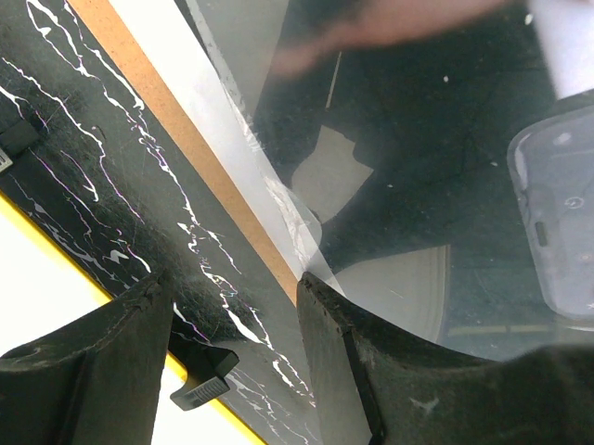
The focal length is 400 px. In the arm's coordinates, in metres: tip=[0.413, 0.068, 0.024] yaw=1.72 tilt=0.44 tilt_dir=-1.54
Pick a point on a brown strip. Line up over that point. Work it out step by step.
Brown strip: pixel (223, 185)
Where the gripper would land: (247, 252)
Offset right in the picture: about -0.008 m
Offset up in the picture: about 0.033 m
Picture right, in the arm's axes = (cos(yaw), sin(yaw)) = (cos(1.72), sin(1.72)) = (-0.149, 0.989)
Picture up, in the arm's axes = (-sin(yaw), cos(yaw)) = (-0.989, -0.149)
Move = offset right * picture right + offset up * picture up = -0.008 * (-0.149, 0.989) + 0.033 * (-0.989, -0.149) = (-0.031, -0.013) m
Goal = tip + move = (0.413, 0.068) + (-0.031, -0.013) = (0.382, 0.055) m
Distance to move = sqrt((-0.031)^2 + (-0.013)^2) = 0.034 m
Lined up already (within 0.02 m)? 0.034 >= 0.02, so no
